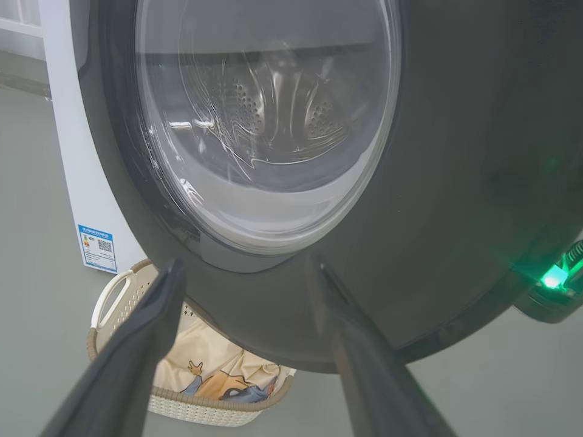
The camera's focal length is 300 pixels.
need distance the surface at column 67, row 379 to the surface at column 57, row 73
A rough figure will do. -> approx. 45 centimeters
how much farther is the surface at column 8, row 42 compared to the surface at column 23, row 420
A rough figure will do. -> approx. 60 centimeters
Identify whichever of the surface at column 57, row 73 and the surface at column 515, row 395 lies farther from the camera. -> the surface at column 515, row 395
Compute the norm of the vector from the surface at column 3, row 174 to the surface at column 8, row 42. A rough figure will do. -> approx. 69 centimeters
